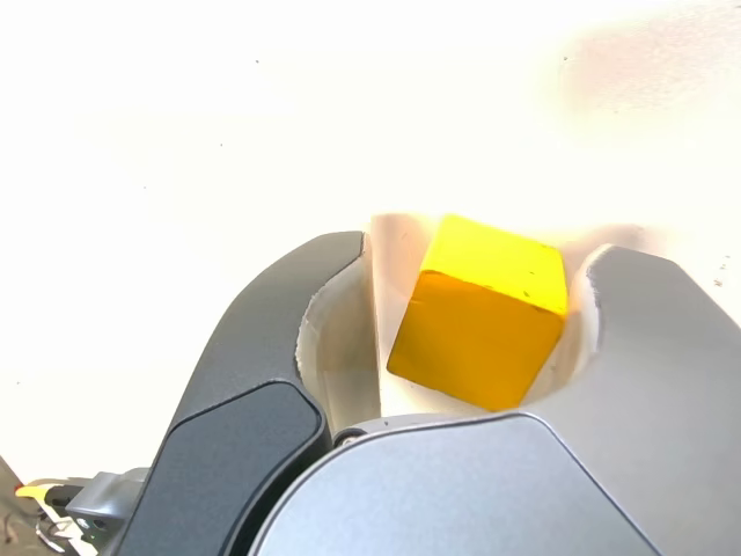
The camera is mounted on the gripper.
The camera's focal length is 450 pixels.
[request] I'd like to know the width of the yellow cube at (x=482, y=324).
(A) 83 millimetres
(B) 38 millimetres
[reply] (B) 38 millimetres
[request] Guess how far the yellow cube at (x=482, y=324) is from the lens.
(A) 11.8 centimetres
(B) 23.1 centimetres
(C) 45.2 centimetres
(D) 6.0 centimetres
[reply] (A) 11.8 centimetres
